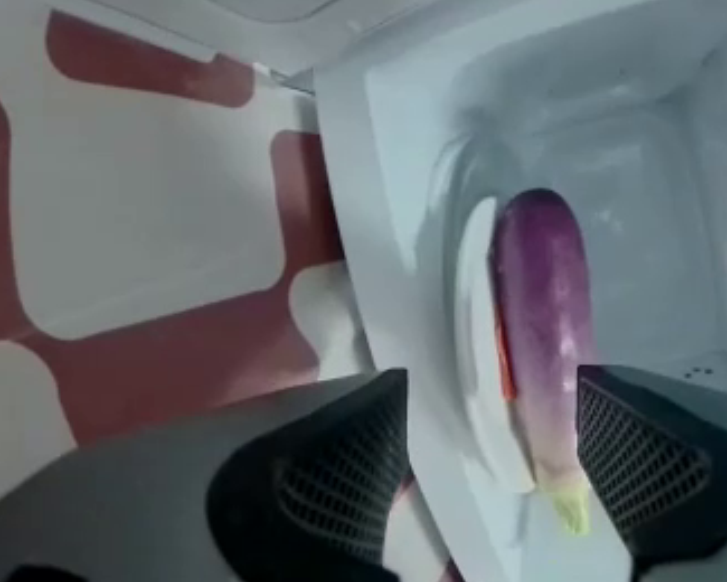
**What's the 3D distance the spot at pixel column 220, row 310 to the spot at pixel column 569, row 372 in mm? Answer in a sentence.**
The distance is about 140 millimeters.

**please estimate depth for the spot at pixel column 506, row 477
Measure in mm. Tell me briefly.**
Close to 143 millimeters.

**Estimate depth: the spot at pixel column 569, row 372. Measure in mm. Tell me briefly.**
Estimated at 132 millimeters.

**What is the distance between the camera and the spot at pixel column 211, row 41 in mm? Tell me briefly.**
Close to 101 millimeters.

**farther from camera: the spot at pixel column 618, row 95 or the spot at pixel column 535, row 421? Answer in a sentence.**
The spot at pixel column 618, row 95, it's more distant.

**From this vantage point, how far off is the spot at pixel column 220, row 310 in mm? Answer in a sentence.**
It's 126 millimeters away.

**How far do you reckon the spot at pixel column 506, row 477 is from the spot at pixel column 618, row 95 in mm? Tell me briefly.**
About 307 millimeters.

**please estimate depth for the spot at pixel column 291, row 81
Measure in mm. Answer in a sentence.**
Its depth is about 129 millimeters.

